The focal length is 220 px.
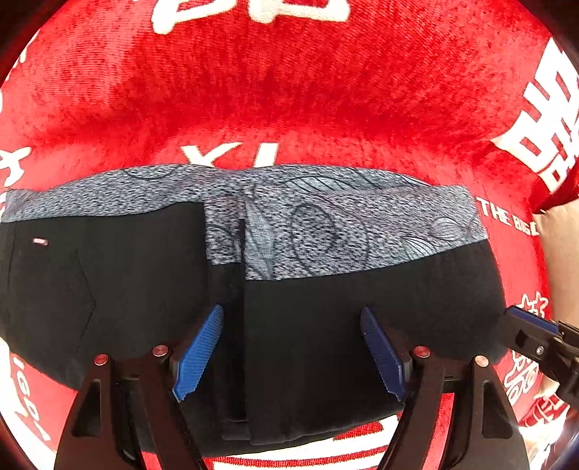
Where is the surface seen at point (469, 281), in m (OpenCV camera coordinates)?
(0.142, 0.028, 0.136)

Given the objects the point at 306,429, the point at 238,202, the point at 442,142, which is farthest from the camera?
the point at 442,142

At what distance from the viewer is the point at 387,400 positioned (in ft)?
0.330

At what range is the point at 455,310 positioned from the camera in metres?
0.126

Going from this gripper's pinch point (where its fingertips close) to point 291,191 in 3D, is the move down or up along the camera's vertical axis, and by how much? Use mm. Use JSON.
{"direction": "up", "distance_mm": 69}

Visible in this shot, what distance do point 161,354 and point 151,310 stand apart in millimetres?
58

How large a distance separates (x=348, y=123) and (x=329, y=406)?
0.224 m

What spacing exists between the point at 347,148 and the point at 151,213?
0.176m

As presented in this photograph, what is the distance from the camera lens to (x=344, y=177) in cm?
15.0

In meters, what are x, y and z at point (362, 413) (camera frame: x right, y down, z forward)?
(0.040, 0.095, 0.097)

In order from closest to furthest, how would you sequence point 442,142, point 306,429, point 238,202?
point 306,429 → point 238,202 → point 442,142

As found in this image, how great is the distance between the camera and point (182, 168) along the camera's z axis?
0.145 m

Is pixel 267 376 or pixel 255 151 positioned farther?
pixel 255 151

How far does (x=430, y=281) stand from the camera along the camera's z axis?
0.131 m

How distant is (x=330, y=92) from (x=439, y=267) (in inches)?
6.40

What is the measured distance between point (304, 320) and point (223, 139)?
0.561 ft

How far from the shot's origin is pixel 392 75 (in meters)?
0.126

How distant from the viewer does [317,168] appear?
149mm

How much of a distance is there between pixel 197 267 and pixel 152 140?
159 mm

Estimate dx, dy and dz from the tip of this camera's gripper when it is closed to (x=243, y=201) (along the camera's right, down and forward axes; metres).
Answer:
(-0.029, -0.062, 0.004)

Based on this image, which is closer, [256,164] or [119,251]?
[119,251]

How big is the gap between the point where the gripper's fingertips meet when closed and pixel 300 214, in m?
0.054

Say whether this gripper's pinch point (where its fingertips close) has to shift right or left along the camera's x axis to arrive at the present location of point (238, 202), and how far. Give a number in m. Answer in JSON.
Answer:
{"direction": "left", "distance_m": 0.033}

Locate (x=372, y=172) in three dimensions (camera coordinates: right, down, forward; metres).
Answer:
(0.062, -0.057, 0.161)

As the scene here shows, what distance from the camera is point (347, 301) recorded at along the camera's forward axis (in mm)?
120

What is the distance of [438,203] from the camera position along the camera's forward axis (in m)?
0.156

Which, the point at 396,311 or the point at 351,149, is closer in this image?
the point at 396,311
